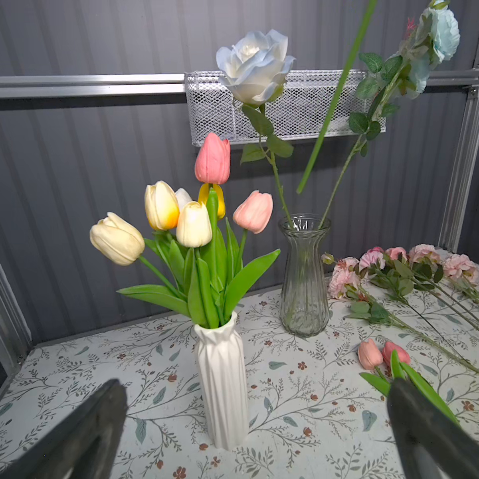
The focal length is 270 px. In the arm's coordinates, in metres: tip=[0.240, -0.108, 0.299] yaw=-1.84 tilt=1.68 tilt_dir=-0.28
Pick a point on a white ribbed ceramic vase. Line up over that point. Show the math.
White ribbed ceramic vase: pixel (223, 381)
Spot straight below the gripper: below the picture
Error right in the picture: about -0.050 m
Error up in the picture: about 0.168 m
Picture right, in the arm's axes = (cos(yaw), sin(yaw)) = (cos(-1.84), sin(-1.84)) = (-0.266, -0.964)
Picture up, in the arm's axes = (-sin(yaw), cos(yaw)) = (0.964, -0.266)
Move = error right * picture right + error up * picture up = -0.050 * (-0.266, -0.964) + 0.168 * (0.964, -0.266) = (0.175, 0.004) m
Goal = tip + move = (0.240, -0.108) + (0.175, 0.004) = (0.415, -0.104) m
Distance to move = sqrt(0.175^2 + 0.004^2) = 0.175 m
Lined up to begin with (within 0.02 m)? 0.175 >= 0.02, so no
